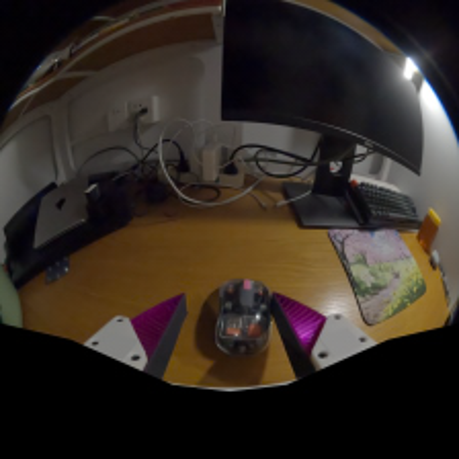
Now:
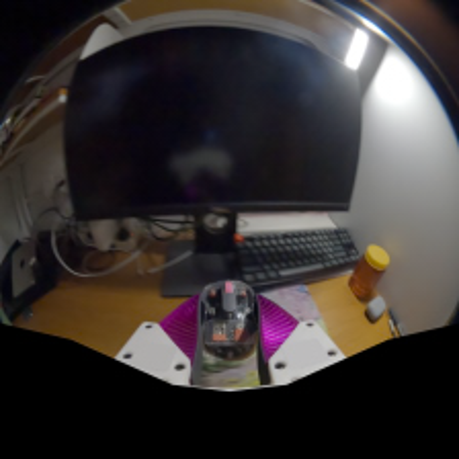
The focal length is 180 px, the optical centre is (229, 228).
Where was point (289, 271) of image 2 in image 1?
[393, 214]
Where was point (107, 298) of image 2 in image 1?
[230, 229]
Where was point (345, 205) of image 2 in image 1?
[417, 169]
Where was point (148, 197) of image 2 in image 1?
[326, 117]
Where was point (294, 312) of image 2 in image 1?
[398, 248]
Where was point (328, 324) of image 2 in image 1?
[416, 262]
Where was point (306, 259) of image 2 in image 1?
[397, 209]
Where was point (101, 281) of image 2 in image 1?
[213, 213]
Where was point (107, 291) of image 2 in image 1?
[228, 223]
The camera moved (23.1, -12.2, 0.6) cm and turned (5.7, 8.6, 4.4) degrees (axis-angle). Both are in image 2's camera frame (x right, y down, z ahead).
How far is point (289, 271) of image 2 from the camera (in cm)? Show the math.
In image 1: (393, 214)
Lens distortion: too large to triangulate
Estimated depth ≈ 35.8 cm
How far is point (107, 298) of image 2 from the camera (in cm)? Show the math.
In image 1: (230, 229)
Lens distortion: too large to triangulate
Estimated depth ≈ 31.0 cm
